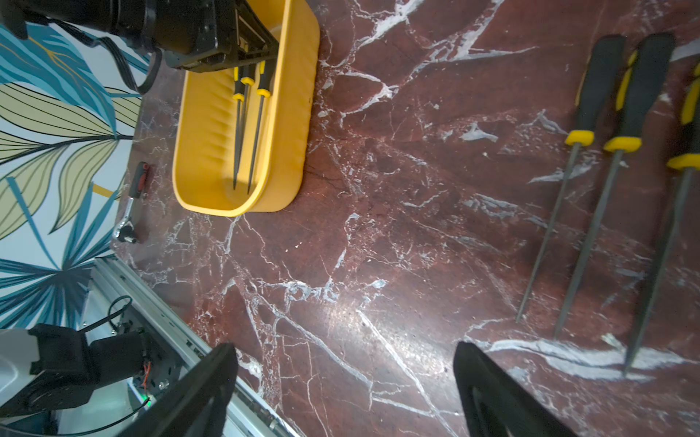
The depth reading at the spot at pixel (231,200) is 324 millimetres.
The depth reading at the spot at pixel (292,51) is 234 millimetres.
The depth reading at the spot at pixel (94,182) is 544 millimetres.
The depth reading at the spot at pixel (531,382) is 165 millimetres.
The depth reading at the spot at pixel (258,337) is 293 millimetres.
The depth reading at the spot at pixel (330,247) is 254 millimetres.
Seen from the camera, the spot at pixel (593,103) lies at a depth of 151 millimetres.
